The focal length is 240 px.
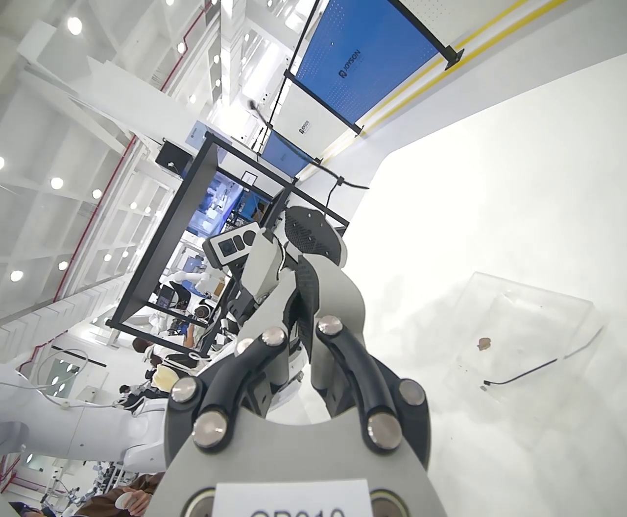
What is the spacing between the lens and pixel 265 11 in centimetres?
391.3

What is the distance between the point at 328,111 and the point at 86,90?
2.724 metres

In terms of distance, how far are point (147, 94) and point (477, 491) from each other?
12.690ft

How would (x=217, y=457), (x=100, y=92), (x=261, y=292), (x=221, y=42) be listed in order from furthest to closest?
(x=221, y=42)
(x=100, y=92)
(x=261, y=292)
(x=217, y=457)

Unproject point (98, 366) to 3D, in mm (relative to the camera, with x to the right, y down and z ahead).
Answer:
(-3304, 1798, 3464)

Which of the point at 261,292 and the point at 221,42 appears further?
the point at 221,42

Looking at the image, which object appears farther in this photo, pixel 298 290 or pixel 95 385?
pixel 95 385

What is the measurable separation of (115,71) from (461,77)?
353.4 cm

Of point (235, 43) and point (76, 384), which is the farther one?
point (235, 43)

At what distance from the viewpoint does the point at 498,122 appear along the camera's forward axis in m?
0.352

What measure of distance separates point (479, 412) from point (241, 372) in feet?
0.806

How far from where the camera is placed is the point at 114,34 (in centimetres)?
253.1

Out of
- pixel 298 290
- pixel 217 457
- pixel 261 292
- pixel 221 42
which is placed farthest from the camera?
pixel 221 42

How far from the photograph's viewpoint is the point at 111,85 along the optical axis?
2.523 meters

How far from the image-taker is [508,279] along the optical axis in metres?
0.240

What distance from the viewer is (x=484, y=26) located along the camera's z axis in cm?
155.7

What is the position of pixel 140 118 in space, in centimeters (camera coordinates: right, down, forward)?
(-203.7, -156.8, 271.0)

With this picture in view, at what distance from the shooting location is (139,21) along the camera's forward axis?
107.61 inches

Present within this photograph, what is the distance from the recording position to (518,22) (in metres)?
1.343

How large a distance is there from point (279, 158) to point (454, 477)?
12.760 ft

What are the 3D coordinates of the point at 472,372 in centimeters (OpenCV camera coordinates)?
(15.8, 12.0, 22.8)

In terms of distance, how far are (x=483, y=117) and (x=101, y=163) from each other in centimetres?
478.3

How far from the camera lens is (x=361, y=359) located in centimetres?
7.3
